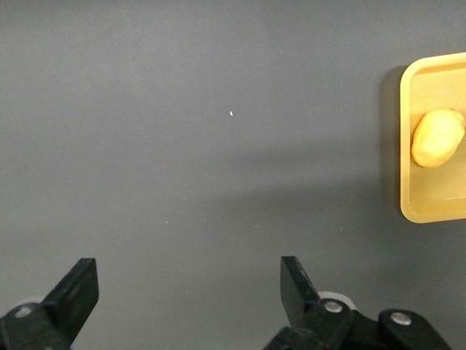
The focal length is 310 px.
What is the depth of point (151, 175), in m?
0.537
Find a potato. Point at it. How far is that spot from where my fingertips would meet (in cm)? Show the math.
Where the fingertips would meet: pixel (189, 277), depth ≈ 16.4 cm
Potato: pixel (437, 138), depth ≈ 46.2 cm
Forward = object depth − fingertip depth = 46.2 − 16.4 = 29.8 cm
Right of the fingertips ≈ 34.9 cm
Down from the fingertips ≈ -9.3 cm
Total distance = √(forward² + right² + down²) = √(29.8² + 34.9² + (-9.3)²) = 46.8 cm
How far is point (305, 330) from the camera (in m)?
0.089
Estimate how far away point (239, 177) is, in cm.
53.4
